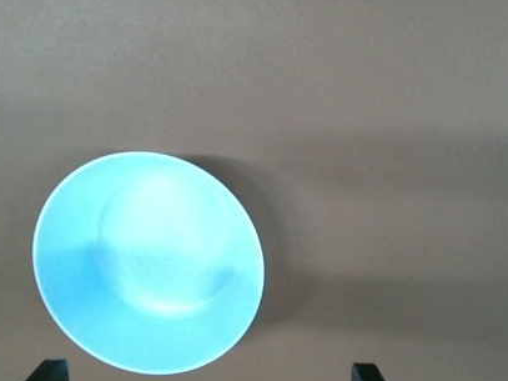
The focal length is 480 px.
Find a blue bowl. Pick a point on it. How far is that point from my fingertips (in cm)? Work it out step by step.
Where the fingertips would meet: pixel (214, 374), depth ~ 16.4 cm
Blue bowl: pixel (147, 252), depth ~ 28.5 cm
Ahead = object depth - fingertip depth = 28.5 - 16.4 = 12.1 cm
Right of the fingertips ~ -4.7 cm
Down from the fingertips ~ -2.7 cm
Total distance = sqrt(ahead**2 + right**2 + down**2) = sqrt(12.1**2 + (-4.7)**2 + (-2.7)**2) = 13.3 cm
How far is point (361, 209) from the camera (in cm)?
27.2
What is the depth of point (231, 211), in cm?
26.3
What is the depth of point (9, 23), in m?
0.267
